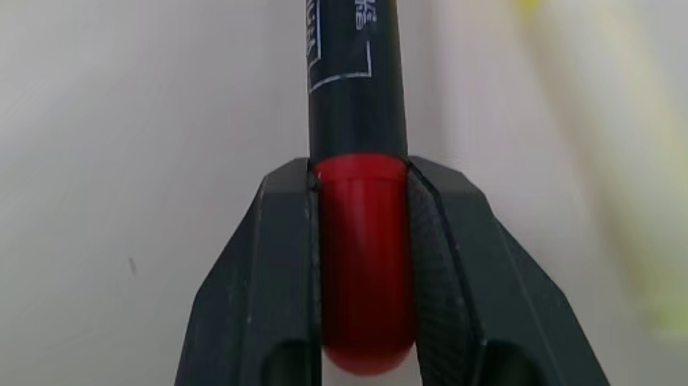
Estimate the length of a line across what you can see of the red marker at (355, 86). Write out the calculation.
Actual size ≈ 1.6 cm
Edge pixels: (309, 89), (401, 85)
Size in the image = √((401 - 309)² + (89 - 85)²) = 92 px
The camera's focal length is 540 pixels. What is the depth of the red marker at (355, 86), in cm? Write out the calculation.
Distance from the camera = focal length · actual size / size in the image = 540 · 1.6 / 92 = 9.4 cm
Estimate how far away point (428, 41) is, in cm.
12.5
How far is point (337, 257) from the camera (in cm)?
8.2
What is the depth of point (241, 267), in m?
0.066
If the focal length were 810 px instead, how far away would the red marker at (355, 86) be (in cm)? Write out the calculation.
Distance from the camera = focal length · actual size / size in the image = 810 · 1.6 / 92 = 14.1 cm
